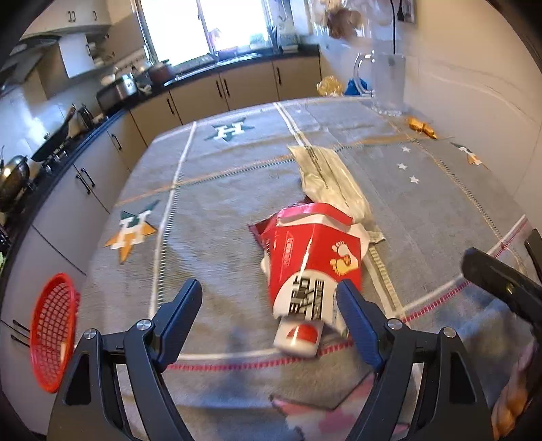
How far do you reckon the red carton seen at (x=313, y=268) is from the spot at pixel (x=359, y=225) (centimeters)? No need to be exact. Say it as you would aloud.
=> six centimetres
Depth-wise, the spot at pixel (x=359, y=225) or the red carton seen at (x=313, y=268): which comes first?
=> the red carton seen at (x=313, y=268)
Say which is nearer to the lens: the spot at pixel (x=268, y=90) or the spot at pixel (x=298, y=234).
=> the spot at pixel (x=298, y=234)
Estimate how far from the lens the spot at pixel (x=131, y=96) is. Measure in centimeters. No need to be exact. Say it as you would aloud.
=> one hundred nine centimetres
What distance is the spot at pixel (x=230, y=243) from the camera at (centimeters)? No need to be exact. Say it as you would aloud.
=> twenty-one centimetres
